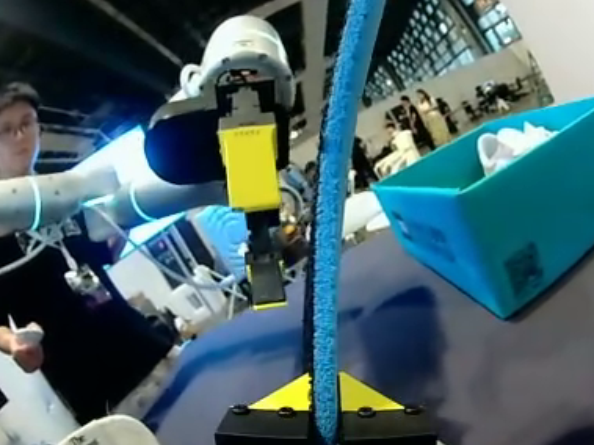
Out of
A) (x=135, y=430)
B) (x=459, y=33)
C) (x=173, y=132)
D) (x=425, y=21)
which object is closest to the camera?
(x=135, y=430)

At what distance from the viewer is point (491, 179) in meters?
0.250

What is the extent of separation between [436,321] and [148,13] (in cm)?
563.2

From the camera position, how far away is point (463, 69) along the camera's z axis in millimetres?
5989

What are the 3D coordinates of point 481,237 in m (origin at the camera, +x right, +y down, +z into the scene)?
(0.163, 0.011, 0.259)

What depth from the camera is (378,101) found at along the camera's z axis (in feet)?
23.021

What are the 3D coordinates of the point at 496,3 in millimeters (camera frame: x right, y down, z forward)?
(3509, -4228, 4310)

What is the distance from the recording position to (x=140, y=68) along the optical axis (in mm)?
5001

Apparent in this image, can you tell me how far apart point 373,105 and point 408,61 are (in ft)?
4.972

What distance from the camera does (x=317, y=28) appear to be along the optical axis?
6.079 m

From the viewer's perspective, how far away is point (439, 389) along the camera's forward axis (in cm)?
24.5

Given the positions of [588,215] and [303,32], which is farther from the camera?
[303,32]

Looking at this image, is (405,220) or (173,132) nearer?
(173,132)

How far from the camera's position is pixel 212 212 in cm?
333.9

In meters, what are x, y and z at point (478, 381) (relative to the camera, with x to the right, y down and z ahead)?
(0.151, 0.132, 0.223)

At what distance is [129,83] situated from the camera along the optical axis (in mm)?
5151

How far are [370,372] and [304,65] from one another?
739.8cm

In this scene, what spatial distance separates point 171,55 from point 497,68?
247.10 inches

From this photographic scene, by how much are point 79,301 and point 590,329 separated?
1019mm

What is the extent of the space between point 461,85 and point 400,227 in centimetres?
715.2

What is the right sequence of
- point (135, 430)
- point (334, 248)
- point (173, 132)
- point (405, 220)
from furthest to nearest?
point (405, 220) → point (173, 132) → point (135, 430) → point (334, 248)

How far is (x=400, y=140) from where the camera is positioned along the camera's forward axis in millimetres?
2789

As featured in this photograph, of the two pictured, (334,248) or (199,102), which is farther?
(199,102)
